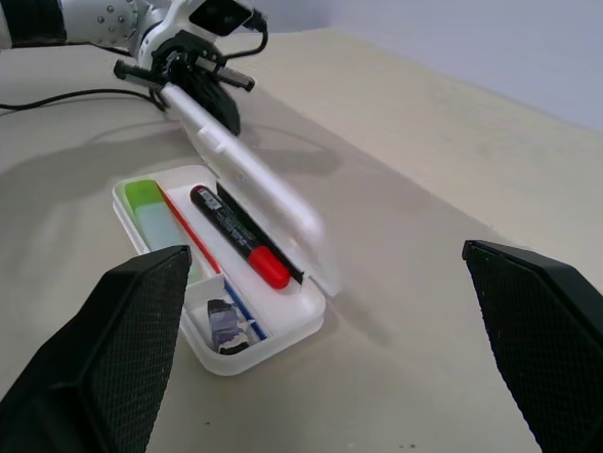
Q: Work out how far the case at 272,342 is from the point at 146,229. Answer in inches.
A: Around 5.2 inches
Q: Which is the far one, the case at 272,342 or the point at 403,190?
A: The point at 403,190
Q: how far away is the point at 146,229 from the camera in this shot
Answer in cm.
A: Around 29.4 centimetres
